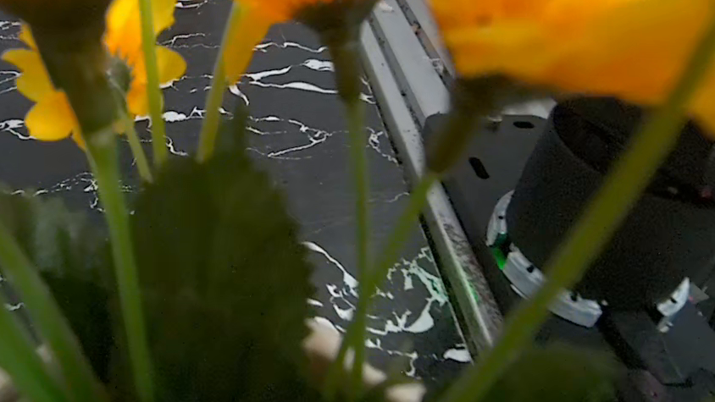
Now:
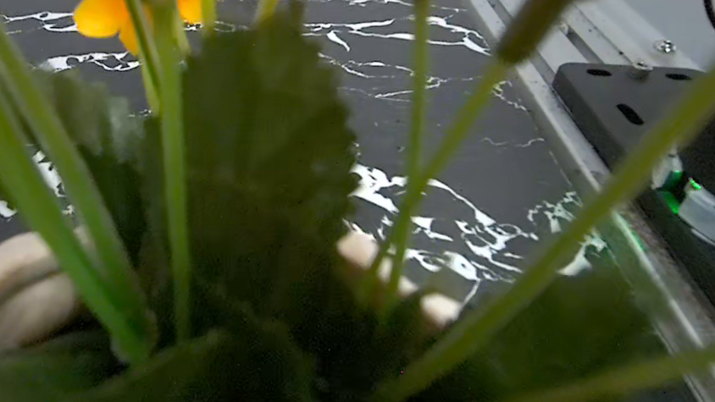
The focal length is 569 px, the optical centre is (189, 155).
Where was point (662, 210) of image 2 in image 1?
[493, 265]
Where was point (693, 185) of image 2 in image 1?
[512, 247]
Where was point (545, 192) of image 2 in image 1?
[405, 249]
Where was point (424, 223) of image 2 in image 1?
hidden
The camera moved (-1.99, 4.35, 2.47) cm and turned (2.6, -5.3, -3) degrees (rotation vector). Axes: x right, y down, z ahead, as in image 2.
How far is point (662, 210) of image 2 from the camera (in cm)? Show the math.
Match in image 1: (493, 265)
Lens distortion: small
Without the rotation = (493, 265) rotated by (-2.6, 5.3, 3) degrees = (561, 317)
Shift in y = 317 - 210 = 107 px
Pixels from centre = 317 - 155 = 162 px
Depth = (focal length * move down - pixels from centre * move ahead) / shift = (569 * 4.35 - 162 * 2.47) / 107 = (2475.15 - 400.14) / 107 = 2075.01 / 107 = 19.4 cm
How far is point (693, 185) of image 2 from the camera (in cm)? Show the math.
Match in image 1: (512, 247)
Lens distortion: small
Without the rotation = (512, 247) rotated by (-2.6, 5.3, 3) degrees = (583, 300)
Shift in y = 300 - 185 = 115 px
Pixels from centre = 300 - 155 = 145 px
Depth = (focal length * move down - pixels from centre * move ahead) / shift = (569 * 4.35 - 145 * 2.47) / 115 = (2475.15 - 358.15) / 115 = 2117 / 115 = 18.4 cm
